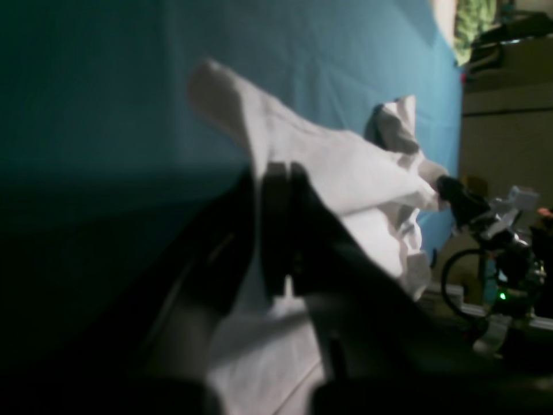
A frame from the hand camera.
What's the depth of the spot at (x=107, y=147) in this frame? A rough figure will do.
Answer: about 15 cm
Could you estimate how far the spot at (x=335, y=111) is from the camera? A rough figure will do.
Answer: about 34 cm
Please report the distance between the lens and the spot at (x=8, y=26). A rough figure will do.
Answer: about 12 cm
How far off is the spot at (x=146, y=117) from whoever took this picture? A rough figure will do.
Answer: about 17 cm
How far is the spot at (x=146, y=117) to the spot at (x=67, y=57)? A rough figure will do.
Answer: about 4 cm
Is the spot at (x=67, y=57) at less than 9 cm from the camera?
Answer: nope
